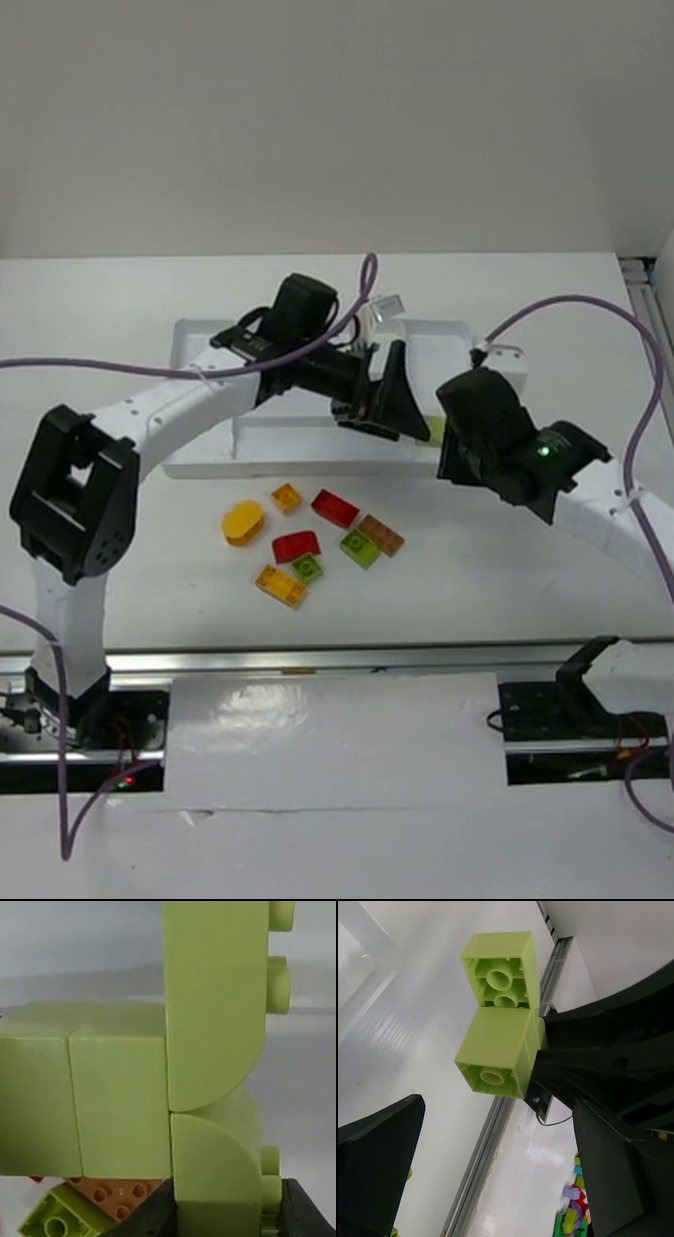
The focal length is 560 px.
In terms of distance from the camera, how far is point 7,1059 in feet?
0.376

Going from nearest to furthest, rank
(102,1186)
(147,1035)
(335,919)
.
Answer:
1. (147,1035)
2. (335,919)
3. (102,1186)

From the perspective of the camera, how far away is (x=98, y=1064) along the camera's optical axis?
4.40 inches

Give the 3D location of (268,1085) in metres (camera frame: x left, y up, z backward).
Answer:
(-0.053, -0.008, -0.286)

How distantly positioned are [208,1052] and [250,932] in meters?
0.024

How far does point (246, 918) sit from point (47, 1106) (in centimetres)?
5.4

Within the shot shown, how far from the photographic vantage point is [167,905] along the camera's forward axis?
0.100 meters

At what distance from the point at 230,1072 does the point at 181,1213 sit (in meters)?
0.035

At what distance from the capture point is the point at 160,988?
297 millimetres

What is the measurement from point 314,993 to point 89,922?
0.405ft

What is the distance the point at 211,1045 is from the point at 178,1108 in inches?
0.57

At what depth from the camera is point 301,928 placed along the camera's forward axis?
0.277 m

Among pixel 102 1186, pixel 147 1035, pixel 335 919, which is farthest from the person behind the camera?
pixel 102 1186

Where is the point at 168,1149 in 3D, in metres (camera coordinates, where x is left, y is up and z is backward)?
(0.000, -0.017, -0.116)

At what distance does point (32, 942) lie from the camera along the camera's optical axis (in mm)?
317

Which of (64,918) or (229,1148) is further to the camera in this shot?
(64,918)

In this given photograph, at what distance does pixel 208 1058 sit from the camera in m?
0.108

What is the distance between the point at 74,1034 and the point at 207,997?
2.7 cm

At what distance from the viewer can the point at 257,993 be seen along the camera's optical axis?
0.103 m

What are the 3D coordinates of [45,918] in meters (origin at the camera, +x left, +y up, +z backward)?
(0.063, 0.079, -0.314)

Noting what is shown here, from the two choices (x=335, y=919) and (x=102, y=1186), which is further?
(x=102, y=1186)

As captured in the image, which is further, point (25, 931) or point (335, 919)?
point (25, 931)

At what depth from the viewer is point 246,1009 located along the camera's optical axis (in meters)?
0.104
